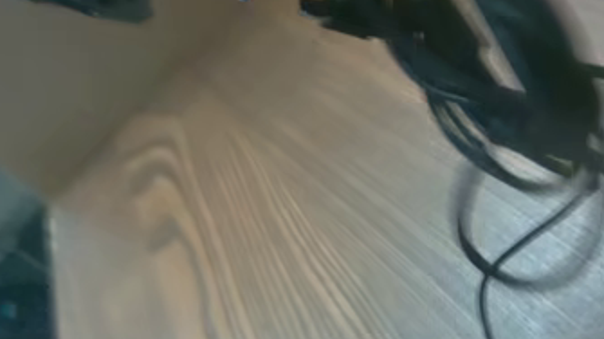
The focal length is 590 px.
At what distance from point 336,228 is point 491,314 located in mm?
150

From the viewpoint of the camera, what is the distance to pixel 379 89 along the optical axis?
1.678ft

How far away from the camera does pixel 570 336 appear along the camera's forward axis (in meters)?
0.286

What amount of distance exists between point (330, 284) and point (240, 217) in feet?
0.484

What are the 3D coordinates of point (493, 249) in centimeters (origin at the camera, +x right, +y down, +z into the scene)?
(11.3, 4.8, 34.4)

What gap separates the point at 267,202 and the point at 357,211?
108mm

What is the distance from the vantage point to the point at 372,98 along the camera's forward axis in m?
0.512

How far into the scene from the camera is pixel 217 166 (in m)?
0.614

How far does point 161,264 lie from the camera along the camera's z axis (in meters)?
0.572

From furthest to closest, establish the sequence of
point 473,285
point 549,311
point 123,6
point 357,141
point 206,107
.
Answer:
point 206,107 > point 357,141 > point 473,285 > point 549,311 > point 123,6

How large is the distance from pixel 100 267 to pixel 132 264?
0.065 m

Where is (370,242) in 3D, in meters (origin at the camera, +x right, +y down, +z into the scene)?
(0.049, 0.052, 0.411)

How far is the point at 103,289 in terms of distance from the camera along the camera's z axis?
61.2 centimetres

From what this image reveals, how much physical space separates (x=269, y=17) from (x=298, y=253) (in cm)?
40.3

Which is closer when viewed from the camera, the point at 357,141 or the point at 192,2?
the point at 357,141

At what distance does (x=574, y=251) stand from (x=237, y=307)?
25.6 centimetres

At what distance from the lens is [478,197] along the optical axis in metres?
0.374

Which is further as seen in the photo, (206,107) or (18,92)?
(18,92)

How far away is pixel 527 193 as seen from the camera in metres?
0.352

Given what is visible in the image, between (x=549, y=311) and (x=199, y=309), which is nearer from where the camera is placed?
(x=549, y=311)

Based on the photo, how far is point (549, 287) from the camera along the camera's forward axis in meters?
0.308

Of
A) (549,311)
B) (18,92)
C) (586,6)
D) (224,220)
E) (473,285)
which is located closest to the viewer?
(549,311)

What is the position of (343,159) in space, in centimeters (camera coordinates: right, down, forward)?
(3.5, -0.8, 48.6)
